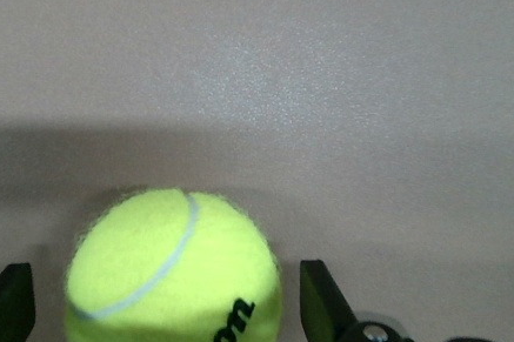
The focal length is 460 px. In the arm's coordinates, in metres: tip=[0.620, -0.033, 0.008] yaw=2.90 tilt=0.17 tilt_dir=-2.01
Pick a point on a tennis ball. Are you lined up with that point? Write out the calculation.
Tennis ball: pixel (173, 290)
Spot straight below the gripper: (168, 276)
Offset right in the image: about 0.003 m
Offset up in the image: about 0.009 m (as if seen from straight overhead; perspective puts the point's pixel below the landing spot)
Image right, in the arm's axes = (cos(yaw), sin(yaw)) = (cos(2.90), sin(2.90)) = (-0.971, 0.239)
Image up, in the arm's axes = (-sin(yaw), cos(yaw)) = (-0.239, -0.971)
Move = offset right * image right + offset up * image up = 0.003 * (-0.971, 0.239) + 0.009 * (-0.239, -0.971) = (-0.005, -0.008) m
Goal = tip + move = (0.620, -0.033) + (-0.005, -0.008) = (0.615, -0.041) m
Distance to move = sqrt((-0.005)^2 + (-0.008)^2) = 0.009 m
Lined up (within 0.02 m)? 0.009 < 0.02, so yes
